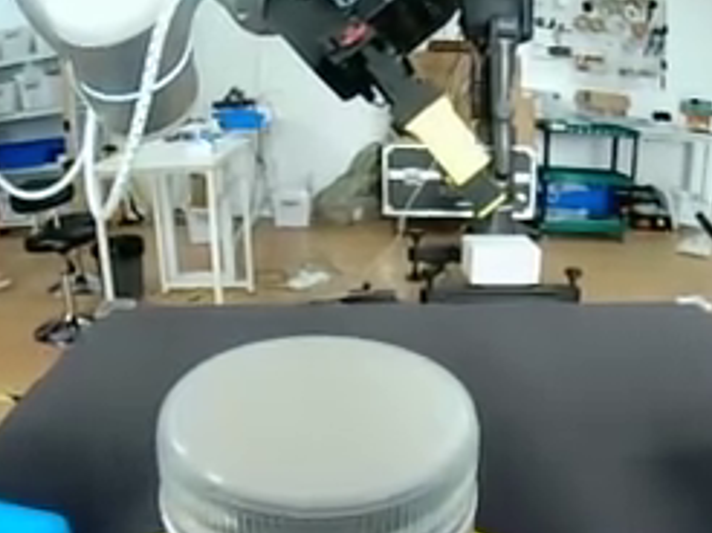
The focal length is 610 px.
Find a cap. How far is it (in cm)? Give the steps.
Position in the image: (314, 453)
Edges: (160, 483), (476, 483)
Apparent size = 476 - 160 = 316 px
Real size ~ 4.3 cm
Depth = focal length * real size / apparent size = 610 * 4.3 / 316 = 8.3 cm
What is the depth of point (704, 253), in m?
3.39
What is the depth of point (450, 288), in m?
2.48
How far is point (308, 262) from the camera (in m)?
3.33
